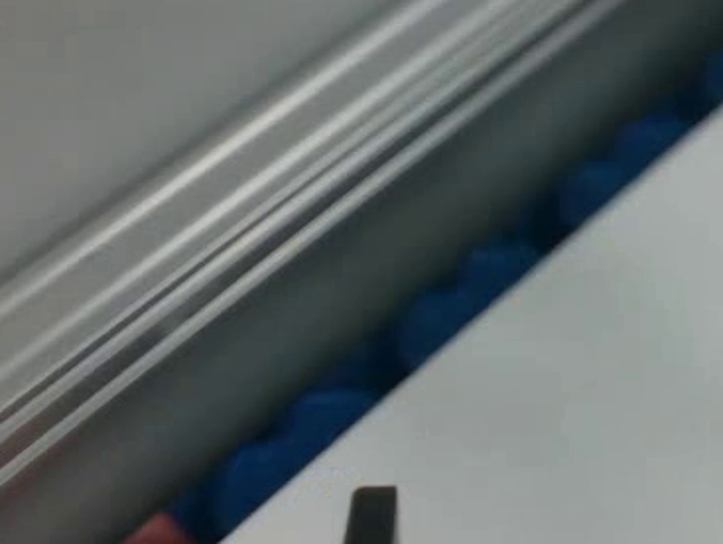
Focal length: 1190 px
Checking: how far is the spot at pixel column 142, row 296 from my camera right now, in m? 0.585 m
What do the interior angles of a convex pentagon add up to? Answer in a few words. 540 degrees
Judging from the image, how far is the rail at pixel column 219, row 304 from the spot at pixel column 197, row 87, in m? 0.111 m
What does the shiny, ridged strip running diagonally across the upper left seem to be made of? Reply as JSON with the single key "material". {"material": "metal"}
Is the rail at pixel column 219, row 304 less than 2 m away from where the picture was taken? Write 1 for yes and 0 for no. 1
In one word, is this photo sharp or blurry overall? Blurry
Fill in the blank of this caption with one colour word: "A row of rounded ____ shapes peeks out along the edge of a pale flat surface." Blue
